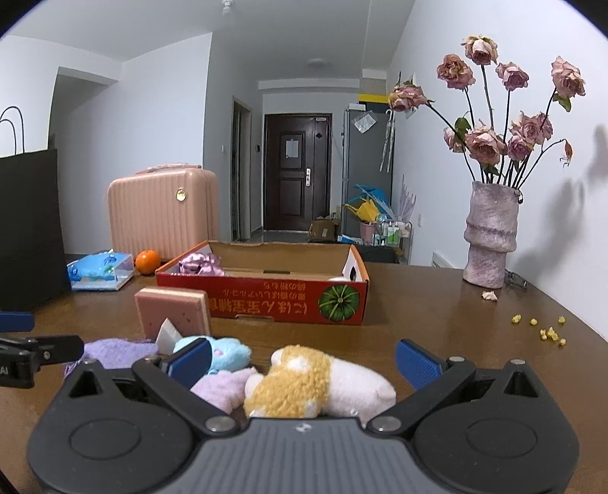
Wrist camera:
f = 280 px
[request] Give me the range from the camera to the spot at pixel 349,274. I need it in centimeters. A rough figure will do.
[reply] 54 centimeters.
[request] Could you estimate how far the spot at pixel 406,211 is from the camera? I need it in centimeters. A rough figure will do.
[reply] 222 centimeters.
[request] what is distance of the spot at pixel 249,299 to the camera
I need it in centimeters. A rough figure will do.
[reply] 40 centimeters.
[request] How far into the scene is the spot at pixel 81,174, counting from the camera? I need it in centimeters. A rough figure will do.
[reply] 275 centimeters.
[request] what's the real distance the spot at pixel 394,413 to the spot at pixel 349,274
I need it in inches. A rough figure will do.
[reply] 19 inches.
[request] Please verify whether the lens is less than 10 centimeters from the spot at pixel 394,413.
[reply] Yes.
